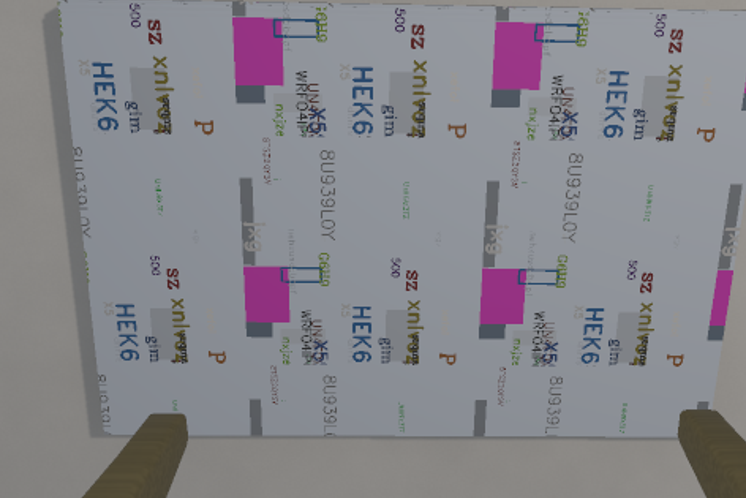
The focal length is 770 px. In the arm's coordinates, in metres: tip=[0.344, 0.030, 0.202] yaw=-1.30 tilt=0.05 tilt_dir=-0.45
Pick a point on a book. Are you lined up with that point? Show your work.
Book: at (410, 212)
Spot straight below the gripper: (403, 182)
Error right in the picture ~ 0.002 m
Error up in the picture ~ -0.010 m
Picture right, in the arm's axes = (cos(yaw), sin(yaw)) = (cos(-1.30), sin(-1.30)) = (0.267, -0.964)
Picture up, in the arm's axes = (-sin(yaw), cos(yaw)) = (0.964, 0.267)
Move = error right * picture right + error up * picture up = 0.002 * (0.267, -0.964) + (-0.010) * (0.964, 0.267) = (-0.009, -0.005) m
New position = tip + move = (0.344, 0.030) + (-0.009, -0.005) = (0.335, 0.025) m
Distance to move = sqrt((-0.009)**2 + (-0.005)**2) = 0.010 m
Lined up (within 0.02 m)? 0.010 < 0.02, so yes
